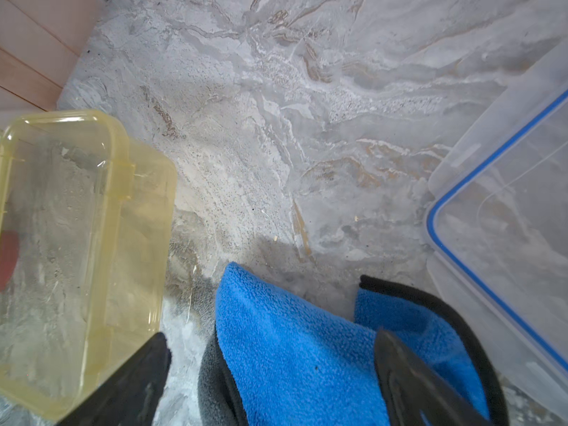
Point <350, 396> has a depth from the camera of 133 mm.
Measured from the camera, the farther of point <411, 329> and point <158, 313> is point <158, 313>.
By my estimate, point <533, 197> is 164 mm from the camera.
